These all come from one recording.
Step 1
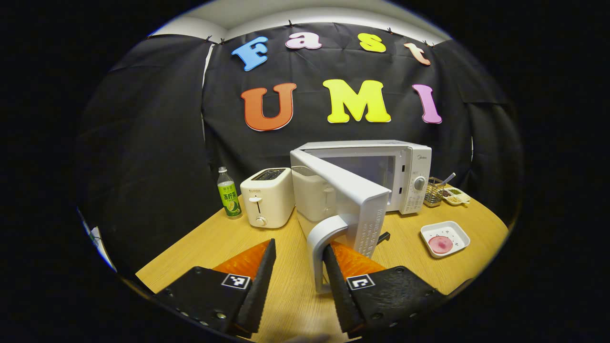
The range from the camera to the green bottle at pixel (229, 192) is 0.445 m.
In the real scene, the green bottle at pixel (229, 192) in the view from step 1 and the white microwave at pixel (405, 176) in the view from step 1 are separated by 0.536 m, point to point.
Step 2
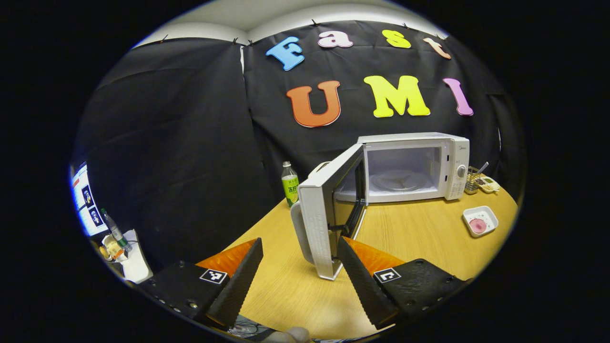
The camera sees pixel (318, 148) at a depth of 0.792 m.
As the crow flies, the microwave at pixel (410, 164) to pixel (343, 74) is 0.632 m.
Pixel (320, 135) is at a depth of 0.773 m.
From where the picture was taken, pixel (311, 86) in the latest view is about 0.716 m away.
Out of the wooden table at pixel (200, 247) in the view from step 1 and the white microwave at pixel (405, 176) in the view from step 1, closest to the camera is the wooden table.
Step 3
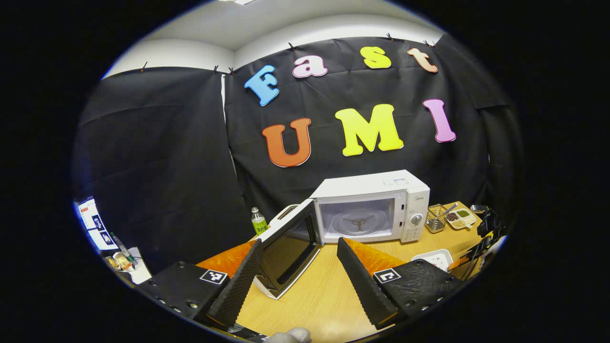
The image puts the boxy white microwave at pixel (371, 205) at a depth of 0.581 m.
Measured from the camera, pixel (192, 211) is 0.686 m away.
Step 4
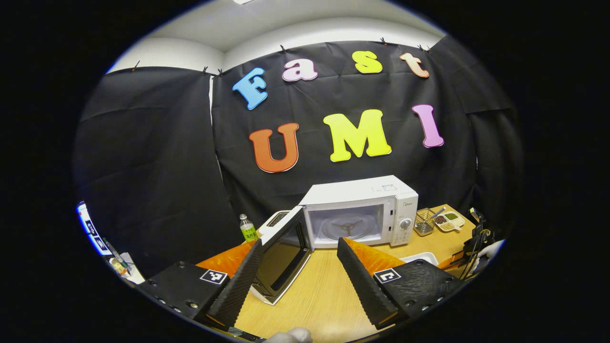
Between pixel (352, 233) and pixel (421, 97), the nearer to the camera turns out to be pixel (352, 233).
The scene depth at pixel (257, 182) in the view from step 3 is 0.907 m.
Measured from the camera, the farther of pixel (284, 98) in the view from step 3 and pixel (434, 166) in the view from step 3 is pixel (284, 98) in the view from step 3.
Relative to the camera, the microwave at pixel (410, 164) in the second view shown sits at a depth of 0.489 m.
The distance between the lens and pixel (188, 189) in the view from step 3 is 0.683 m.
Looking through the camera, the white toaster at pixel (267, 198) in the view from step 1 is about 0.388 m away.
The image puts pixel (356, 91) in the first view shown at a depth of 0.655 m.
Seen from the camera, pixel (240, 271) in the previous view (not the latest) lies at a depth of 0.078 m.
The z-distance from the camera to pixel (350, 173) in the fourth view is 0.790 m.
